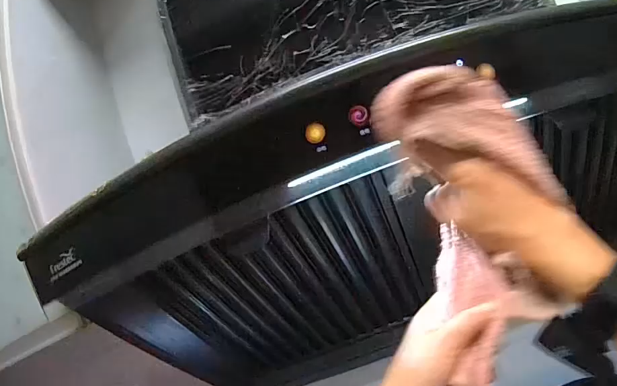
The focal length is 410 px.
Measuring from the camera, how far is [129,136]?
85.0 cm

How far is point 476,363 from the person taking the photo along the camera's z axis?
9.53 inches

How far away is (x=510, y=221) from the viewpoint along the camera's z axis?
277 millimetres

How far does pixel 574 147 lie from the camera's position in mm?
456

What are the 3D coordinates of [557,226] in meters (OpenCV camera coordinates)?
(0.180, 0.021, 0.262)

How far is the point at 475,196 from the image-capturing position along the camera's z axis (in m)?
0.288

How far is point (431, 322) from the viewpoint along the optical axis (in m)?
0.275

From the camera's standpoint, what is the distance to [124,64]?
0.792 m

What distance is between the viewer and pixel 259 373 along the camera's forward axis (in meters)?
0.715

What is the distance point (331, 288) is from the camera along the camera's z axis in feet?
1.952
